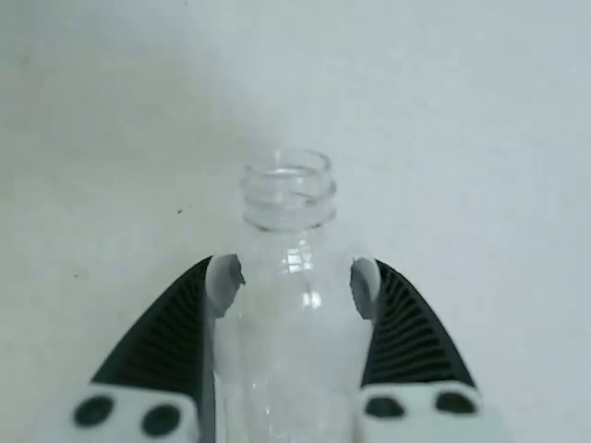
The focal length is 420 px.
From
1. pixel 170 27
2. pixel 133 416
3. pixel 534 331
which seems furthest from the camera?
pixel 534 331

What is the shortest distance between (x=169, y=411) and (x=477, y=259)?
145mm

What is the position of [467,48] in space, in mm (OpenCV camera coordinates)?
(60, -63, 152)

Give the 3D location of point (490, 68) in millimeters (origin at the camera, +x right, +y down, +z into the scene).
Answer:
(70, -57, 155)

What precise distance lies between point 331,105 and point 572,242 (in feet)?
0.402

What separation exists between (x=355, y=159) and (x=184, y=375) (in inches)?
4.06

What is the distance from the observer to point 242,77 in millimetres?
146

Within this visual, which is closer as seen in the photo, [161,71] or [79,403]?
[79,403]

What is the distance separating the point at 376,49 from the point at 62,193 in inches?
4.92

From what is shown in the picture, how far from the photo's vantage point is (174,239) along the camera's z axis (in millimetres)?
161

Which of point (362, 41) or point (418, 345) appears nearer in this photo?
point (418, 345)

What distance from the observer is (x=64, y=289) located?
0.541 ft

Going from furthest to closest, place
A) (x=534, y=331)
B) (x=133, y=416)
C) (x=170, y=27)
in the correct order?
(x=534, y=331)
(x=170, y=27)
(x=133, y=416)

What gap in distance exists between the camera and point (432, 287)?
0.182 meters

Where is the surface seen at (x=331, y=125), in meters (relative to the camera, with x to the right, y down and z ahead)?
(0.011, -0.036, 0.155)

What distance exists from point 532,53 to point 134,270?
0.564 feet

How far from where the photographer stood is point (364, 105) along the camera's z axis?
0.154m

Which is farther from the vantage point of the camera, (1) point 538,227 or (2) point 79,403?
(1) point 538,227

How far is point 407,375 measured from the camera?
8.5 centimetres

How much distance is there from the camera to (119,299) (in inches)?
6.60

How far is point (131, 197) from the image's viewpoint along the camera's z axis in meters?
0.155

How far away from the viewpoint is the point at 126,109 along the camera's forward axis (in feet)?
0.476

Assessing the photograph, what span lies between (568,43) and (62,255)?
0.207m
